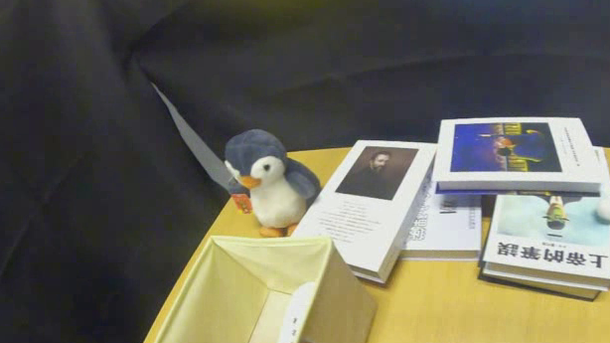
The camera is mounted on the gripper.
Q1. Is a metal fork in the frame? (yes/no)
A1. no

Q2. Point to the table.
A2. 507,332

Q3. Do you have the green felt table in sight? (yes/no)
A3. no

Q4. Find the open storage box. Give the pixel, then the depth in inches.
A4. 252,332, 17 inches

